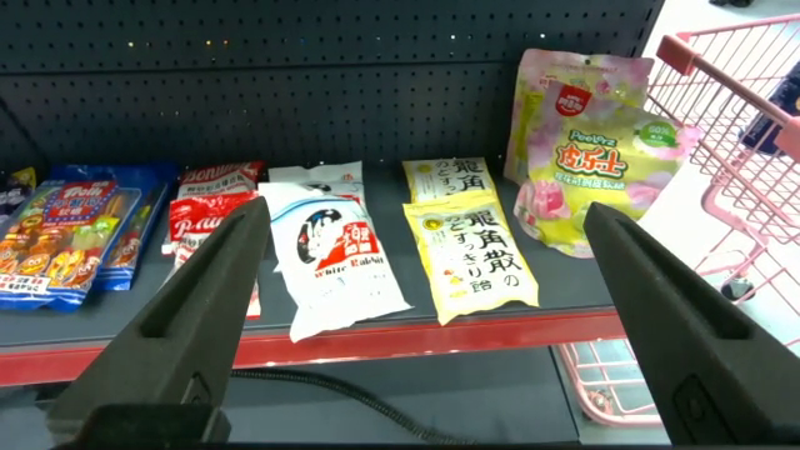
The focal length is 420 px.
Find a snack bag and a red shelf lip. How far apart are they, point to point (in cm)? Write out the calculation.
Snack bag: at (609, 150), depth: about 45.1 cm
Red shelf lip: at (51, 364), depth: about 45.7 cm
Offset across the image: about 65.6 cm
Depth offset = 45.7 - 45.1 = 0.6 cm
Total distance = sqrt(offset across the image^2 + depth offset^2) = sqrt(65.6^2 + 0.6^2) = 65.6 cm
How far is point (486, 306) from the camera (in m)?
0.461
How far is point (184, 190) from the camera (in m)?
0.583
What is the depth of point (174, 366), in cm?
7.5
